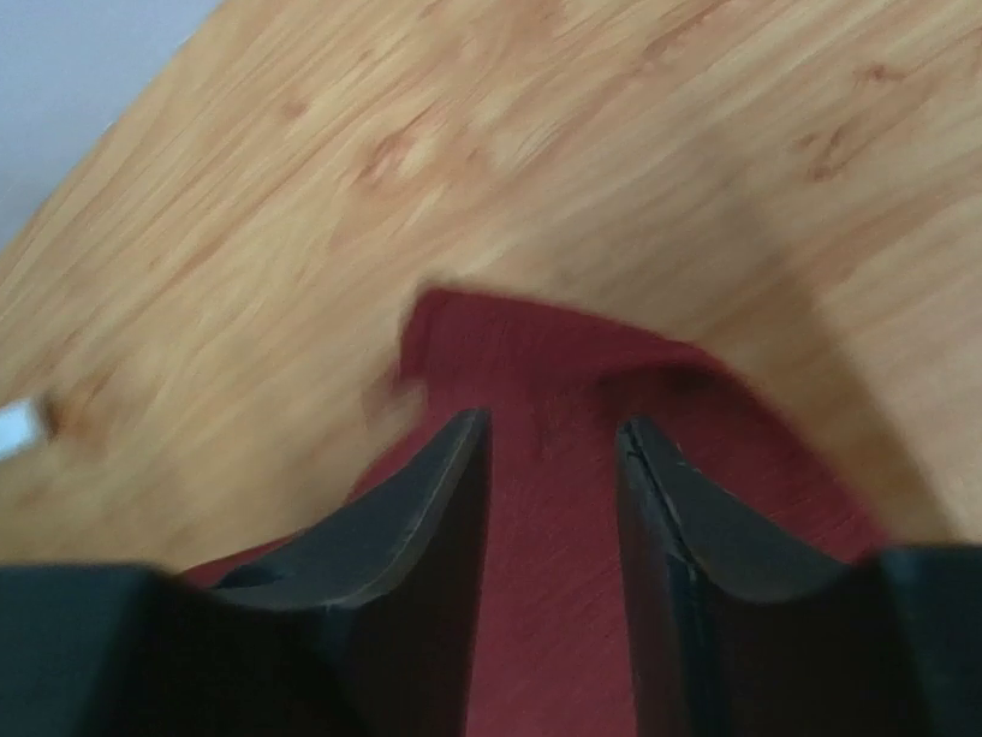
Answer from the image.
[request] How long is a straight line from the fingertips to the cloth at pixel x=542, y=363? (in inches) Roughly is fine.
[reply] 9
